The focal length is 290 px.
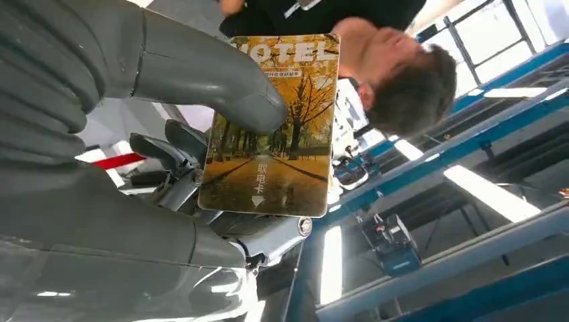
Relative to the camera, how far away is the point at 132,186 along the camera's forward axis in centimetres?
116.3

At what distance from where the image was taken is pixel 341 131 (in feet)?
6.767

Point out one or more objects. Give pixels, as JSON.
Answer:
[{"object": "card", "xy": [295, 174]}]

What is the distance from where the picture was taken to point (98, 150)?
3649 millimetres
